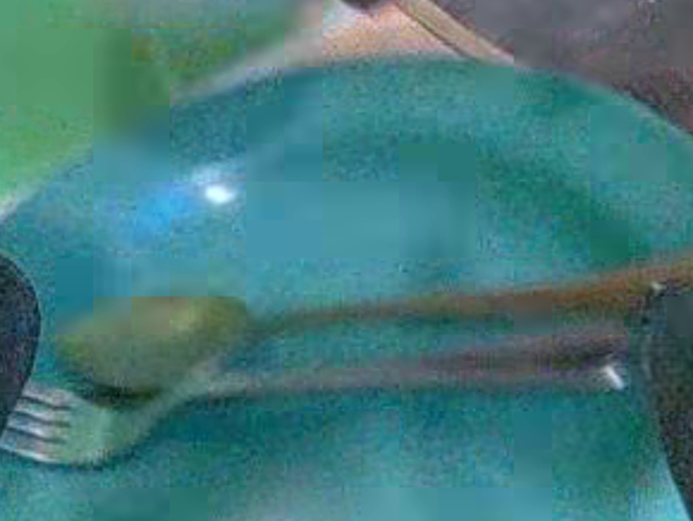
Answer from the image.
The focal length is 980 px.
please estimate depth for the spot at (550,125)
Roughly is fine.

Looks like 26 centimetres.

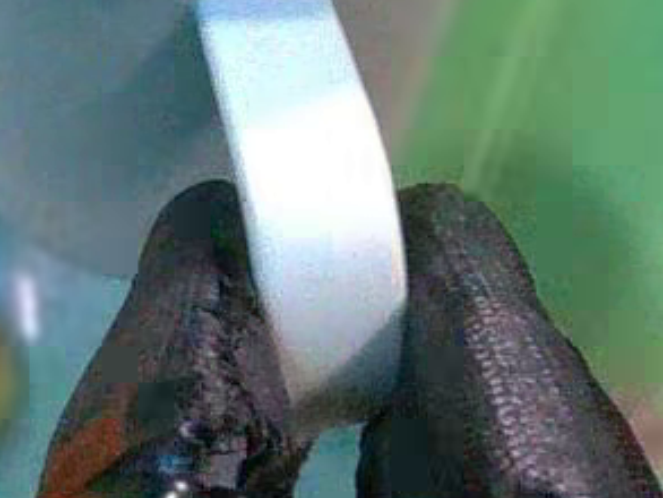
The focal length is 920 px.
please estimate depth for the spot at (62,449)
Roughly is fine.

Looks like 7 centimetres.

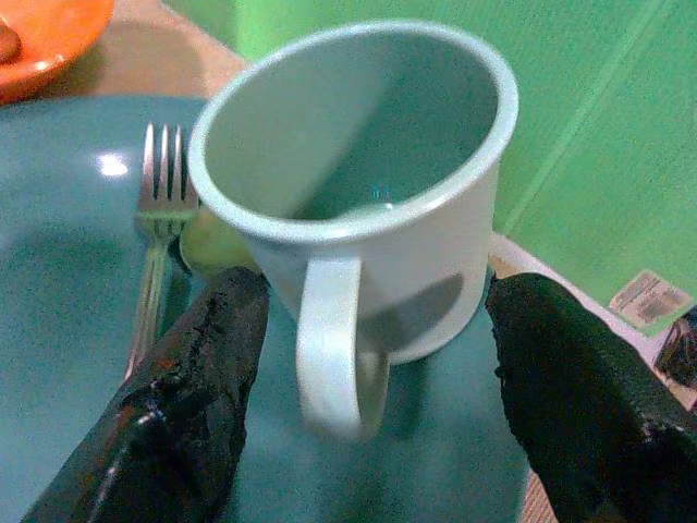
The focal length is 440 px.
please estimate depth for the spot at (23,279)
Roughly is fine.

Looks like 17 centimetres.

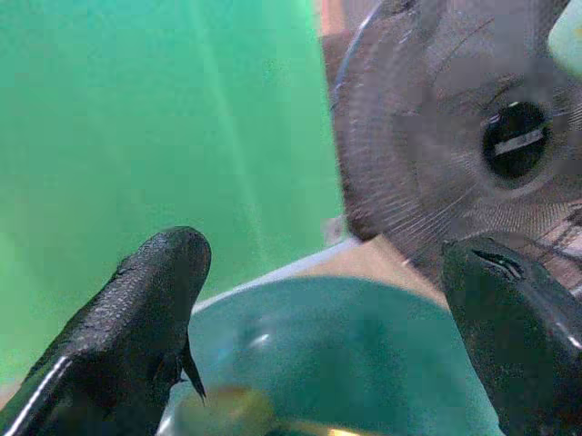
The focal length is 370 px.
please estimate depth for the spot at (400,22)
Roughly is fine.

Looks like 38 centimetres.

